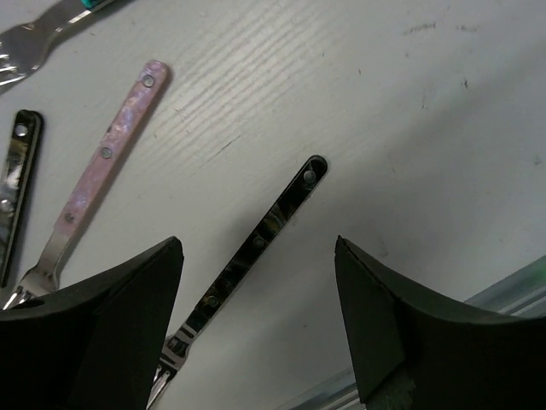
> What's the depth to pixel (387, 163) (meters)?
approximately 0.181m
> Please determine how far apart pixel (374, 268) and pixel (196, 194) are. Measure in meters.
approximately 0.119m
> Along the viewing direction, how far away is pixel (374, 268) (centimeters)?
approximately 10.7cm
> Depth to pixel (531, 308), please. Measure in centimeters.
approximately 19.3cm
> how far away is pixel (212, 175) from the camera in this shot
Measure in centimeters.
approximately 19.0cm
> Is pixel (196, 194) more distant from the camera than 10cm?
yes
